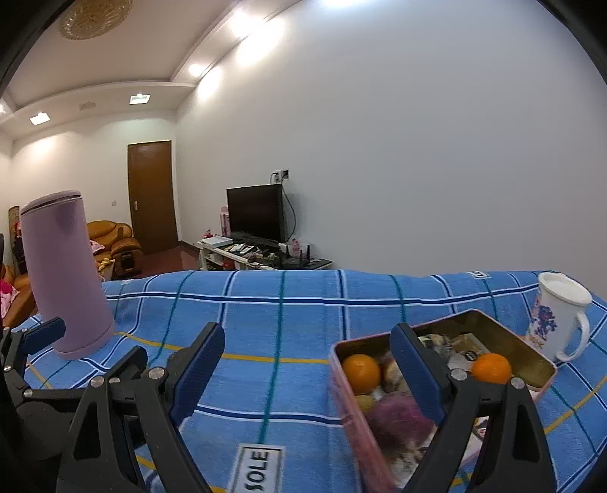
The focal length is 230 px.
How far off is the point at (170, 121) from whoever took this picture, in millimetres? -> Maybe 3327 millimetres.
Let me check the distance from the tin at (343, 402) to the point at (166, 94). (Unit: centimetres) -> Roughly 449.4 centimetres.
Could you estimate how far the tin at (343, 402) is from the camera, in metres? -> Somewhere near 0.159 metres.
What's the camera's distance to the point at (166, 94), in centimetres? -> Looks like 262.4 centimetres.
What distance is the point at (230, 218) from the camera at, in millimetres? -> Somewhere near 2203 millimetres.
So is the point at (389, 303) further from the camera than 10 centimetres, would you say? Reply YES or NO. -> YES
